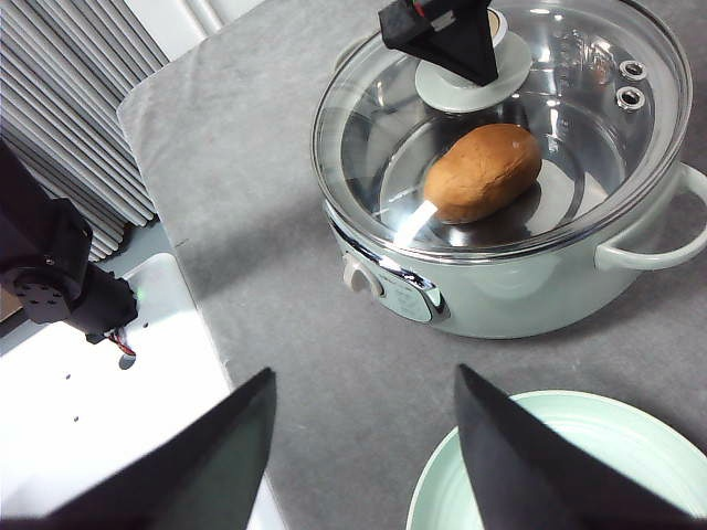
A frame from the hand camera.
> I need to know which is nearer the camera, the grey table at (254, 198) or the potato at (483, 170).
the potato
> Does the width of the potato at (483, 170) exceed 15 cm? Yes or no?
no
